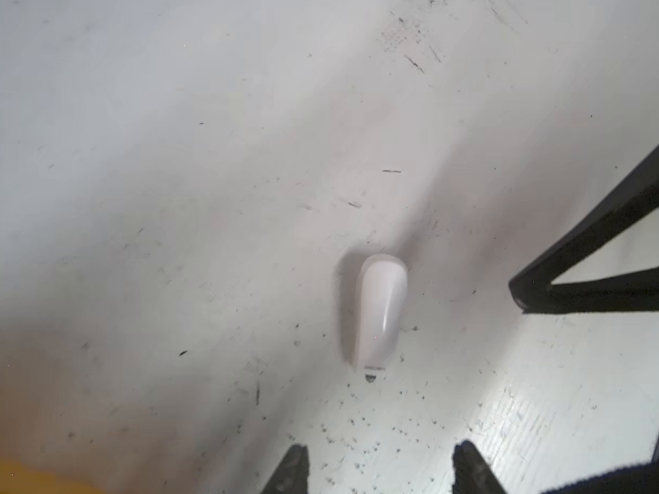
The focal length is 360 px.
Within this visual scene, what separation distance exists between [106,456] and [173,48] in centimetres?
25.2

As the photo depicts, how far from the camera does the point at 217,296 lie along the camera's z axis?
0.734ft

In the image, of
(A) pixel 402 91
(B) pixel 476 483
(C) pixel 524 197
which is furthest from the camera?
(A) pixel 402 91

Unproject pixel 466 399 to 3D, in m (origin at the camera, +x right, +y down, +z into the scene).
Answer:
(0.080, 0.082, 0.198)

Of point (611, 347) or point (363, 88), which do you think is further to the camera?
point (363, 88)

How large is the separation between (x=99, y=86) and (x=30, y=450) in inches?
8.36

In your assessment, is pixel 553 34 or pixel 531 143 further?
pixel 553 34

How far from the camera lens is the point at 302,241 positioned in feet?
0.767

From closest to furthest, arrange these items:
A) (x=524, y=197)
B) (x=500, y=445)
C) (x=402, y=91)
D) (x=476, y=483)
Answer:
(x=476, y=483) < (x=500, y=445) < (x=524, y=197) < (x=402, y=91)

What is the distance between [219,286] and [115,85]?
0.526ft

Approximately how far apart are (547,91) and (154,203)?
0.982 ft

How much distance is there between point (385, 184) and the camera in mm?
246

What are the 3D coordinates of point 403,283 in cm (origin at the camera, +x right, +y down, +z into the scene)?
(3.9, 1.8, 18.4)

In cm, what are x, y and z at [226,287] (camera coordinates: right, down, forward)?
(-5.9, 2.3, 22.5)

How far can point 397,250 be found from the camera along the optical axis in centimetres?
23.0

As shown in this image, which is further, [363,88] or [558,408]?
[363,88]

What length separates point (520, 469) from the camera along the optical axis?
0.185 m

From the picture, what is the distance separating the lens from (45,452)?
0.652ft

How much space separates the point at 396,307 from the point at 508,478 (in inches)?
4.31

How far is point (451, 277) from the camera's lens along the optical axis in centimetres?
22.3

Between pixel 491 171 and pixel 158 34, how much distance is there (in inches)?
10.44

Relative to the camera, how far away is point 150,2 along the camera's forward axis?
0.998 ft

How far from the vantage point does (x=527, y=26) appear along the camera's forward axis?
29.6 cm
